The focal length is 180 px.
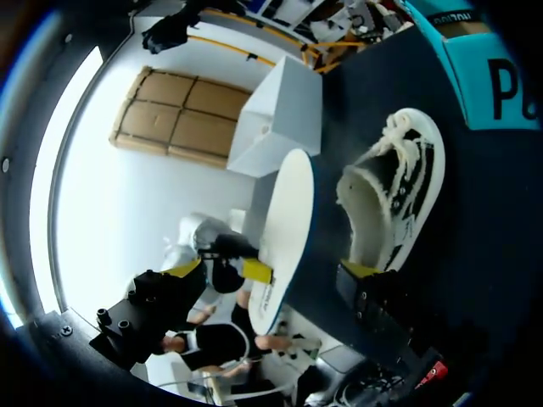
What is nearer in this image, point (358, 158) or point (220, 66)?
point (358, 158)

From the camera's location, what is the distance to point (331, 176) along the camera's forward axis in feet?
1.215

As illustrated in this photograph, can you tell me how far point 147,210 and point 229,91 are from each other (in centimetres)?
127.0

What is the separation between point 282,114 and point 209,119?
3.976 ft

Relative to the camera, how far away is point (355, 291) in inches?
3.03

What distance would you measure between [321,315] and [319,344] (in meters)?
1.197

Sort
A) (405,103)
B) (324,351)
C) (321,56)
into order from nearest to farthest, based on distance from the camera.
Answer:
(405,103) → (324,351) → (321,56)

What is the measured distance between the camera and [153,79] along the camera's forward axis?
3.590ft

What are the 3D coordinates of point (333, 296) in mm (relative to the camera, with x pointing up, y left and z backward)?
(-179, -115, -289)

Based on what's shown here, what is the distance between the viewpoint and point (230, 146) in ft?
4.649

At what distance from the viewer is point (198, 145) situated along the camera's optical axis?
4.301ft

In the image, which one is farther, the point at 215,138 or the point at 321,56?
the point at 321,56

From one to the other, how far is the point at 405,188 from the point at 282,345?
1450mm

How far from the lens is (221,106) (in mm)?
1369

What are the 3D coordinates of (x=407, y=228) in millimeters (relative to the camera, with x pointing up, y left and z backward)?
(-32, -158, -165)

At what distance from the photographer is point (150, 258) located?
1.207 meters

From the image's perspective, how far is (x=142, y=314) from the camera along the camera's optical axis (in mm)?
50

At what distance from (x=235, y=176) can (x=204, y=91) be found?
2.797 feet

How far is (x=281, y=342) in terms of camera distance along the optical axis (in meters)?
1.055

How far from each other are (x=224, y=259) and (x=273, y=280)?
0.097 m

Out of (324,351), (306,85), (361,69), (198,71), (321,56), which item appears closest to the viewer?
(361,69)

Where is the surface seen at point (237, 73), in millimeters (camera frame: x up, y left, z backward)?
(1264, 340, -1434)

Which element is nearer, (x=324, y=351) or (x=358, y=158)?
(x=358, y=158)
